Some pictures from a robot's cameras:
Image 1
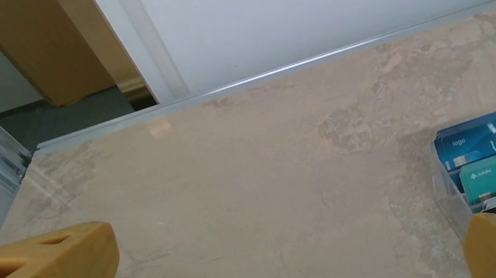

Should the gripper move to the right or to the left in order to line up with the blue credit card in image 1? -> right
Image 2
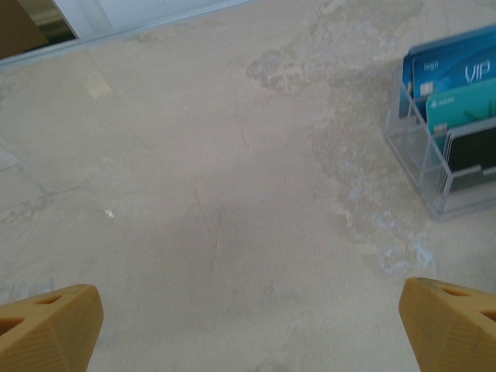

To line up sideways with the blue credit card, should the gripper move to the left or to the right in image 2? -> right
